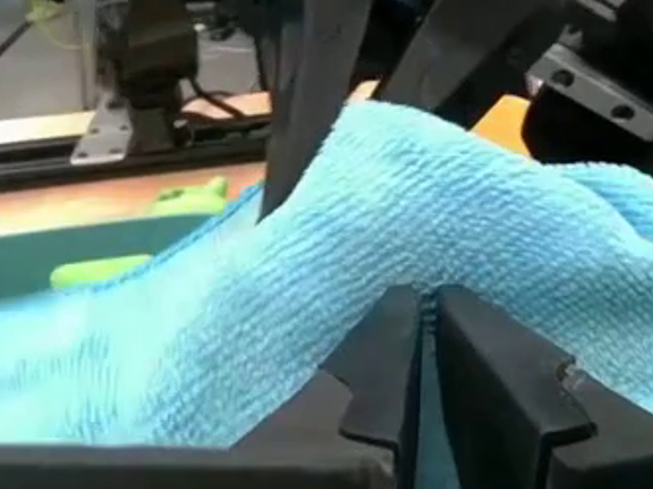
Pick the farther one: the surface at (287, 298) or the surface at (32, 97).
The surface at (32, 97)
Would you say the surface at (38, 48) lies more than 2m from where the camera is?
Yep
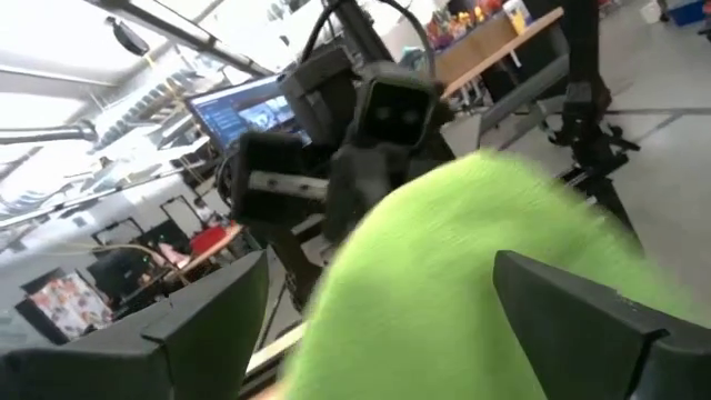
Pick the farther one: the surface at (604, 347) or the surface at (138, 39).
The surface at (138, 39)
Would you say the surface at (583, 188) lies more than 1m from where the camera is?
Nope
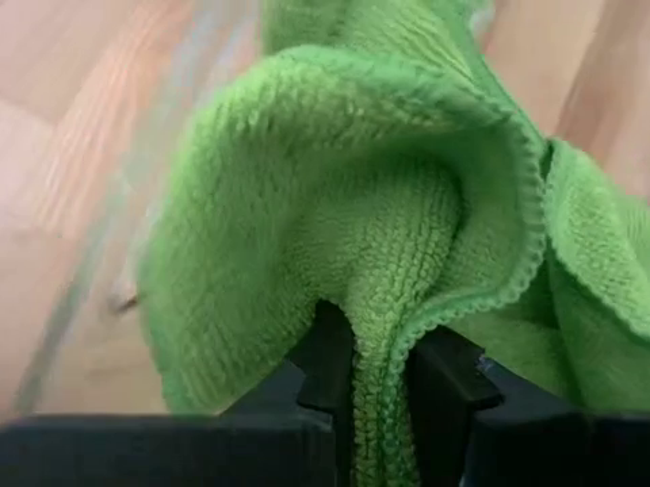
Pick the farther one: the surface at (513, 268) or the surface at (637, 388).
The surface at (637, 388)
Would you say the surface at (142, 346) lies more than 0.2m from where the camera is?
Nope
